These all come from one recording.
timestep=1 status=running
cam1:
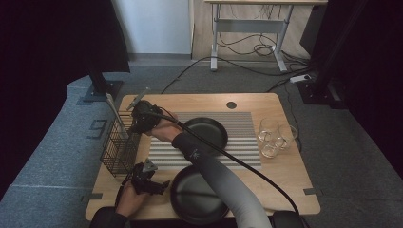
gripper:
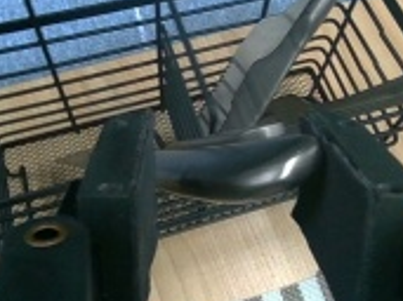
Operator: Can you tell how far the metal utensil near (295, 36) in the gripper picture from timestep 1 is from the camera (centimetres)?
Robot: 24.1 cm.
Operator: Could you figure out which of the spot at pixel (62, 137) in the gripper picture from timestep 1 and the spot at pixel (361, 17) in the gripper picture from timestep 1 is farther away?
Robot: The spot at pixel (361, 17) in the gripper picture from timestep 1.
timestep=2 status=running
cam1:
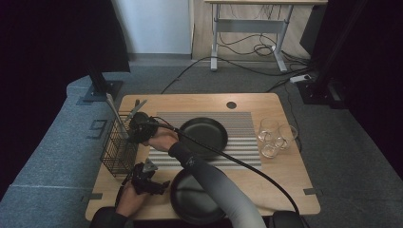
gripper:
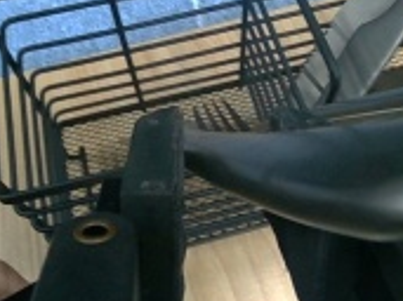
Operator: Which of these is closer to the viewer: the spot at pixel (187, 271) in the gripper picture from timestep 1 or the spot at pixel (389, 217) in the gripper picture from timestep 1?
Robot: The spot at pixel (389, 217) in the gripper picture from timestep 1.
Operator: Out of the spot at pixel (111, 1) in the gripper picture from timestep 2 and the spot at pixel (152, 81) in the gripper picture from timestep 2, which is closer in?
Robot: The spot at pixel (111, 1) in the gripper picture from timestep 2.
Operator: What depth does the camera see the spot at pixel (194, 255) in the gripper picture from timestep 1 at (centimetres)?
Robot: 30.6 cm.
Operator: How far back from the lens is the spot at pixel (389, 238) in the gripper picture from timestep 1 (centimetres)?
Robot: 7.6 cm.
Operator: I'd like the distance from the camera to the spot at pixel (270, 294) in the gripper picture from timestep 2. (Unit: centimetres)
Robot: 25.8 cm.
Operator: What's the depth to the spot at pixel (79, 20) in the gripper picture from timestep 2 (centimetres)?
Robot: 113.7 cm.
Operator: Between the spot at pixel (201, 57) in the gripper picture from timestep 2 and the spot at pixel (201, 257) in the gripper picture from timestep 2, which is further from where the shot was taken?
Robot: The spot at pixel (201, 57) in the gripper picture from timestep 2.
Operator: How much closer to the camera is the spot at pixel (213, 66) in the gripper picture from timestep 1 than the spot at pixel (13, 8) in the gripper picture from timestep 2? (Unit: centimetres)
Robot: 79.2 cm.
